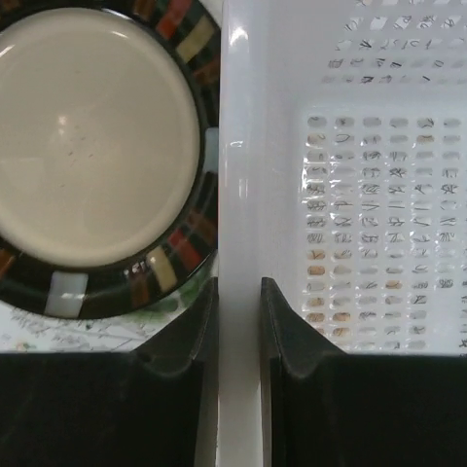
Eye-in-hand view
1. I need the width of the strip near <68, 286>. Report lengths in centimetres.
The real-world width of the strip near <68, 286> is close to 2.4 centimetres.
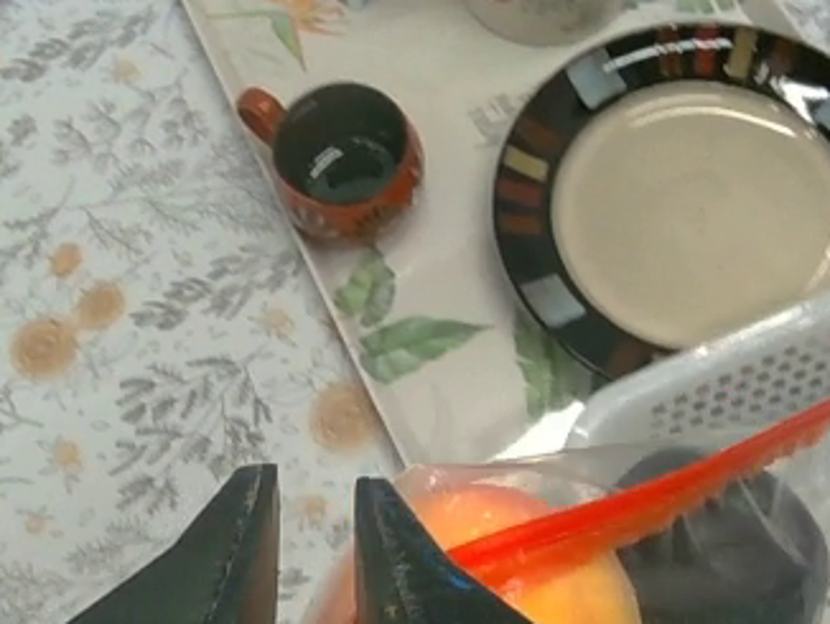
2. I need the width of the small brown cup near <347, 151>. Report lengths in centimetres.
The real-world width of the small brown cup near <347, 151> is close to 7.5 centimetres.
